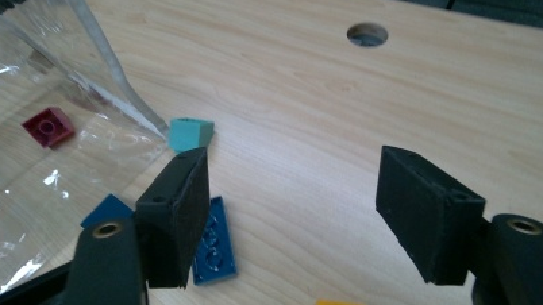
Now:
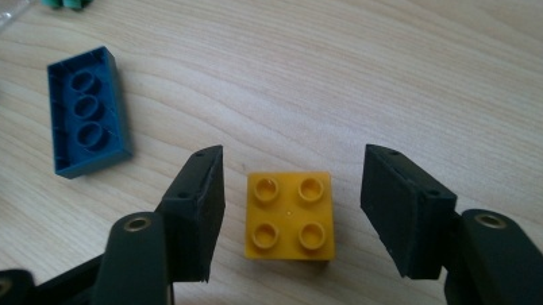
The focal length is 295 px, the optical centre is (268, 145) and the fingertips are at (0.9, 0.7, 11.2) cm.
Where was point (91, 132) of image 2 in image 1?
[212, 256]
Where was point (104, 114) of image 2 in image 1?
[219, 242]
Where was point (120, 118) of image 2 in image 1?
[230, 247]
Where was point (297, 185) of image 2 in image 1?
out of view
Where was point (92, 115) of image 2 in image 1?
[213, 243]
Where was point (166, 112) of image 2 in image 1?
[257, 243]
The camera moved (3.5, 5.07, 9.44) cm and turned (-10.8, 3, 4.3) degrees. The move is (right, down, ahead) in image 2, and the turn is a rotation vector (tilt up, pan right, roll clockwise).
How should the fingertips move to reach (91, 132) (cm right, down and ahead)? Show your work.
In image 1: (212, 256)
Lens distortion: small
Corrected for the turn = (212, 256) rotated by (10.8, -3, -4.3) degrees = (205, 201)
Parallax in x = 205 - 91 = 114 px
Pixels from centre = 205 - 268 = -63 px
Depth = (focal length × move right - pixels from centre × move ahead) / parallax = (295 × 3.5 - (-63) × 9.44) / 114 = (1032.5 - (-594.72)) / 114 = 1627.22 / 114 = 14.3 cm
Right of the camera = (x - centre x) × depth / focal length = (91 - 268) × 14.3 / 295 = -8.6 cm
Down from the camera = (y - centre y) × depth / focal length = (132 - 145) × 14.3 / 295 = -0.6 cm
Offset = (right, down, depth) - fingertips = (-8.6, -0.6, 14.3) - (0.9, 0.7, 11.2) = (-9.5, -1.3, 3.1) cm
Between the fingers? no
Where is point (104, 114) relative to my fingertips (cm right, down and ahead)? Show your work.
In image 1: (219, 242)
Lens distortion: small
Corrected for the turn = (219, 242) rotated by (10.8, -3, -4.3) degrees = (211, 188)
Parallax in x = 211 - 104 = 107 px
Pixels from centre = 211 - 268 = -57 px
Depth = (focal length × move right - pixels from centre × move ahead) / parallax = (295 × 3.5 - (-57) × 9.44) / 107 = (1032.5 - (-538.08)) / 107 = 1570.58 / 107 = 14.7 cm
Right of the camera = (x - centre x) × depth / focal length = (104 - 268) × 14.7 / 295 = -8.2 cm
Down from the camera = (y - centre y) × depth / focal length = (114 - 145) × 14.7 / 295 = -1.5 cm
Offset = (right, down, depth) - fingertips = (-8.2, -1.5, 14.7) - (0.9, 0.7, 11.2) = (-9.1, -2.2, 3.5) cm
Between the fingers? no
